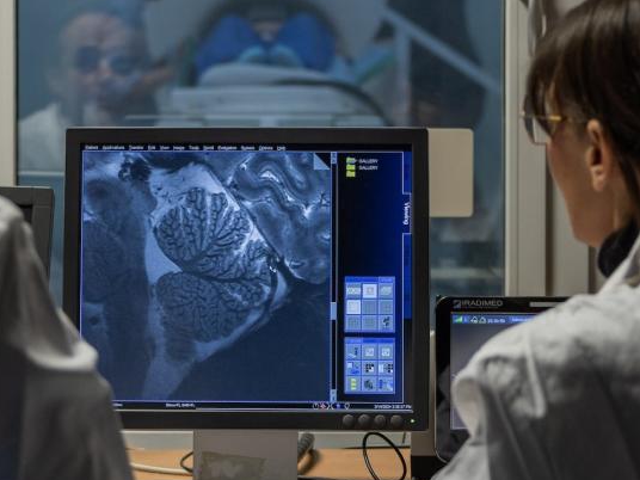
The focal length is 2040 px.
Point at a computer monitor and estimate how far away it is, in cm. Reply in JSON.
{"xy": [254, 276], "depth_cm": 249.5}
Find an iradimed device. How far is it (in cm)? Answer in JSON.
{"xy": [457, 355], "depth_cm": 260.3}
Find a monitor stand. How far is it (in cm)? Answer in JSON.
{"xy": [250, 467], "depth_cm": 253.3}
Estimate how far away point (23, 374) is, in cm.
172.2
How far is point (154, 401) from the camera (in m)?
2.498
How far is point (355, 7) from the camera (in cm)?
314.7
